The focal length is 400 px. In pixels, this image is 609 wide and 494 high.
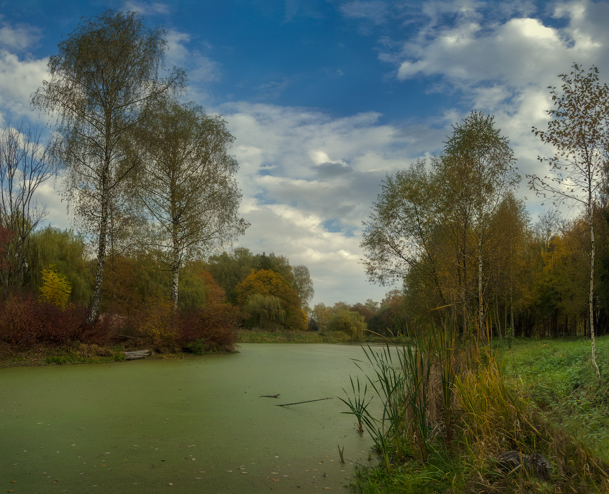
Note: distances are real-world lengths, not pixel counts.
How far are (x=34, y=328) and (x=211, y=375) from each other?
411 centimetres

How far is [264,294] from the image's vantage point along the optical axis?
3111 centimetres

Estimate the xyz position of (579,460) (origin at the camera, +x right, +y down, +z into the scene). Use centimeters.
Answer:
(180, 140, 263)

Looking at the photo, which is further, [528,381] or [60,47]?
[60,47]

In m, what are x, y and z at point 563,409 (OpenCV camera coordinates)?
(2.74, 1.71, 4.24)

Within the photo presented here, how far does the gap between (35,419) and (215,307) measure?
8348 mm

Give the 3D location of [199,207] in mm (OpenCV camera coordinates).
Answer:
(-3436, -1282, 13133)

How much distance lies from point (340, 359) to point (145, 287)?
8.84 metres

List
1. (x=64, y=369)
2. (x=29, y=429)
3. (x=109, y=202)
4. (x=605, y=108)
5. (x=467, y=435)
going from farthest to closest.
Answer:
(x=109, y=202), (x=64, y=369), (x=605, y=108), (x=29, y=429), (x=467, y=435)

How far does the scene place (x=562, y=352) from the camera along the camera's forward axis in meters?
8.59

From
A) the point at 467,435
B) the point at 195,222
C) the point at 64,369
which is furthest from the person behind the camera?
the point at 195,222

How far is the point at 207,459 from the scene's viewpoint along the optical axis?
344 centimetres

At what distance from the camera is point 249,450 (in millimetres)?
3717

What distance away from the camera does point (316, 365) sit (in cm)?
1116

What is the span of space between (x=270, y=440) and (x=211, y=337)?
894cm

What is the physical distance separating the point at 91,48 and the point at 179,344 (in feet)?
27.8

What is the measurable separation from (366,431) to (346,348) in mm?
17632

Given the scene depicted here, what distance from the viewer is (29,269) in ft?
47.4

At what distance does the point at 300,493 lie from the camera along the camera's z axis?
2836 mm

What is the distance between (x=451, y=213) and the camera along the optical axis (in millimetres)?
12180

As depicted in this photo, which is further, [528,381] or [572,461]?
[528,381]

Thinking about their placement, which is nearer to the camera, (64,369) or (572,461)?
(572,461)

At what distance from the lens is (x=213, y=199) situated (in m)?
13.3
